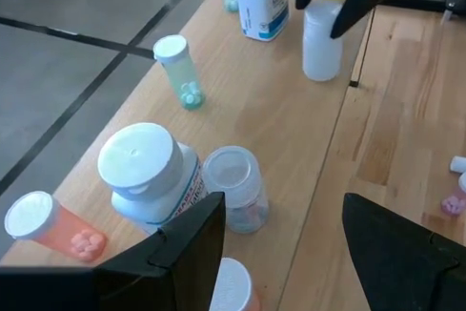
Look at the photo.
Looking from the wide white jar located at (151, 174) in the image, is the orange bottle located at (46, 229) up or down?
Down.
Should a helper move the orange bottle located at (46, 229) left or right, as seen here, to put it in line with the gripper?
Right.
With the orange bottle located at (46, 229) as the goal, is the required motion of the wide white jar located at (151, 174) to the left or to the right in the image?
Left.
